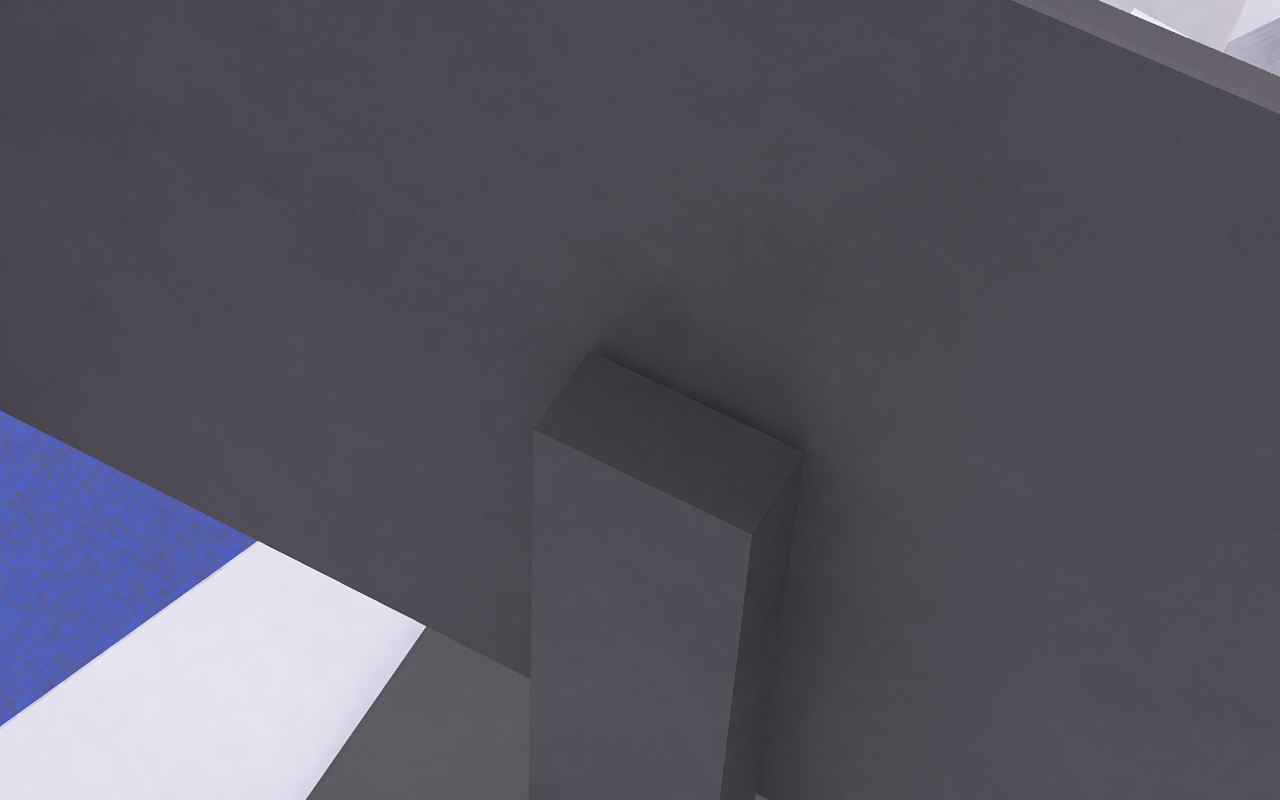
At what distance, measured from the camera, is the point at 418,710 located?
955 mm

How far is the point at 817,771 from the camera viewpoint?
2.624 feet

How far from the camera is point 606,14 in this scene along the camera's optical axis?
24.09 inches

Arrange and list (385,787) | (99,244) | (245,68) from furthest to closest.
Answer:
(385,787) → (99,244) → (245,68)

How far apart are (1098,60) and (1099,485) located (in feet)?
0.405

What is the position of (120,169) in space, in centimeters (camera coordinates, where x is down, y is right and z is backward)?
(-5.6, -12.6, -75.2)

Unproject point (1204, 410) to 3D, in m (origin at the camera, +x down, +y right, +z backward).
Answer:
(0.002, 0.111, -0.609)

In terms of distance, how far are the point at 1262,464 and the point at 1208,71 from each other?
0.336 ft

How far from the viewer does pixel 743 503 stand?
2.235 feet

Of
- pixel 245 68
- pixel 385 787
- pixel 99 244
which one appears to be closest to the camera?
pixel 245 68

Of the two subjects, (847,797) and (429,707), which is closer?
(847,797)

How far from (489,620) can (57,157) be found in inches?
6.72

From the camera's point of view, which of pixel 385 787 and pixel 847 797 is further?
pixel 385 787

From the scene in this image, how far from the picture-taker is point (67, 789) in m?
0.947

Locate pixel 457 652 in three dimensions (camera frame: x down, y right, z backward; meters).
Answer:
(0.079, -0.057, -0.968)

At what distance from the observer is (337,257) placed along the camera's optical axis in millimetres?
732

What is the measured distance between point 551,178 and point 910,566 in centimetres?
12.4

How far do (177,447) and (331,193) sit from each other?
15.9 centimetres

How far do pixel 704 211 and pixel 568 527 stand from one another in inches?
4.06

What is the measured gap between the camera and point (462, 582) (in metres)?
0.822

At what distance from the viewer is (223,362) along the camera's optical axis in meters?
0.799

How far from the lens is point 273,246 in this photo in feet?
2.437

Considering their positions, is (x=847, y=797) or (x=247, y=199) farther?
(x=847, y=797)
